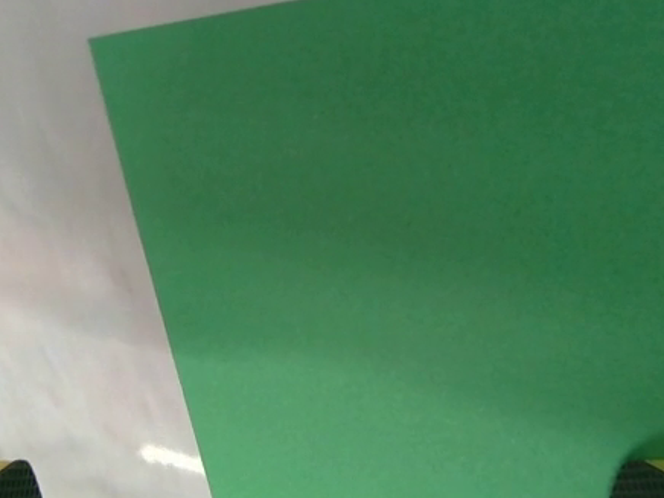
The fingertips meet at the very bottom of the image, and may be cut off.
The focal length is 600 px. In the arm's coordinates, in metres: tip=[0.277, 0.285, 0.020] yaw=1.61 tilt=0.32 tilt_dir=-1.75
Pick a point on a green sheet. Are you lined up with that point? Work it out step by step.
Green sheet: at (478, 223)
Going straight down, the gripper lands at: (353, 440)
Gap right in the picture ≈ 0.018 m
Gap up in the picture ≈ 0.041 m
Picture right, in the arm's axes = (cos(yaw), sin(yaw)) = (cos(1.61), sin(1.61)) = (-0.039, 0.999)
Picture up, in the arm's axes = (-sin(yaw), cos(yaw)) = (-0.999, -0.039)
Move = gap right * picture right + gap up * picture up = 0.018 * (-0.039, 0.999) + 0.041 * (-0.999, -0.039) = (-0.042, 0.016) m
Goal = tip + move = (0.277, 0.285) + (-0.042, 0.016) = (0.235, 0.301) m
Length of the move = sqrt((-0.042)^2 + 0.016^2) = 0.045 m
Lined up (within 0.02 m)? 0.045 >= 0.02, so no
